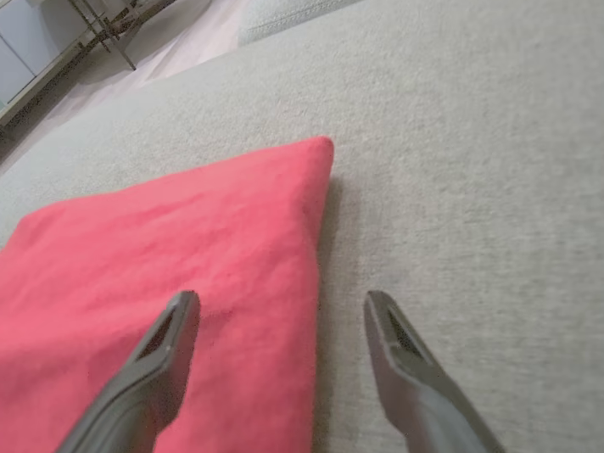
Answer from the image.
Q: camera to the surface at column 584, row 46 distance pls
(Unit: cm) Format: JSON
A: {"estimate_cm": 18.8}
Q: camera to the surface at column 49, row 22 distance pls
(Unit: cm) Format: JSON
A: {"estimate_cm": 218.6}
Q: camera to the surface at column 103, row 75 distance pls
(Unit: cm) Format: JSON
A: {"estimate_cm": 217.5}
